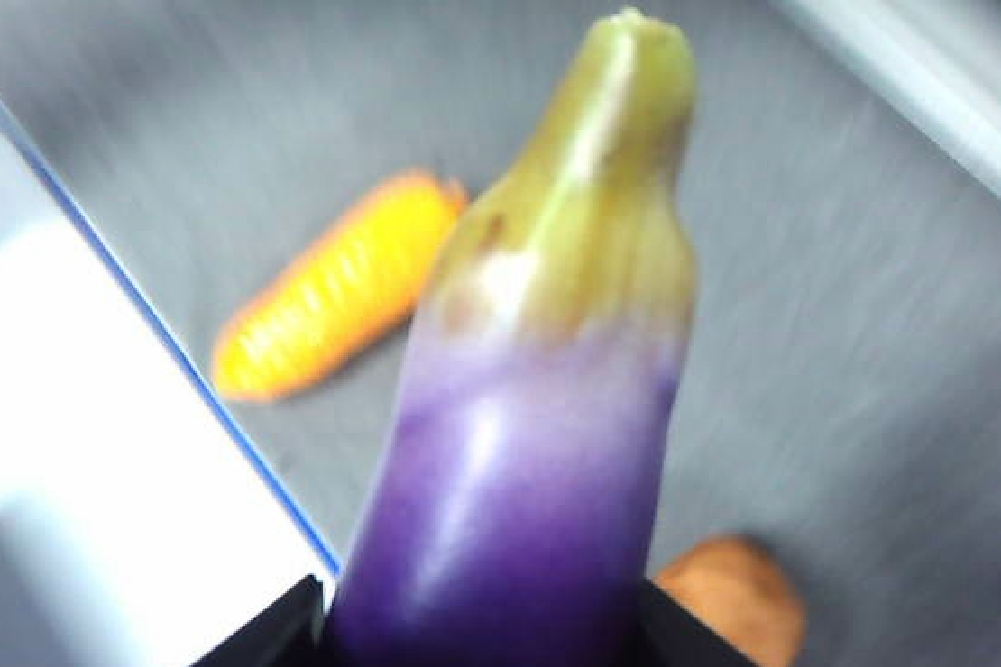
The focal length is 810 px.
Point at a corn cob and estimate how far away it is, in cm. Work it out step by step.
Position in the image: (336, 287)
Edge pixels: (228, 399), (462, 187)
Apparent span = √((462 − 228)² + (399 − 187)²) = 316 px
Actual span ≈ 14.2 cm
Depth = focal length × actual span ÷ apparent span = 810 × 14.2 ÷ 316 = 36.4 cm
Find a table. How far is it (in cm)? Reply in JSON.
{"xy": [881, 330], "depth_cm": 33.4}
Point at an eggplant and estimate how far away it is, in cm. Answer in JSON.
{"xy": [504, 512], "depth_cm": 9.3}
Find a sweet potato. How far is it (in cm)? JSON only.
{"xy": [736, 601], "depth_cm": 29.6}
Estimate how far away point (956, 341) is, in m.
0.328
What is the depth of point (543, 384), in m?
0.096
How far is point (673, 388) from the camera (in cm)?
10.6
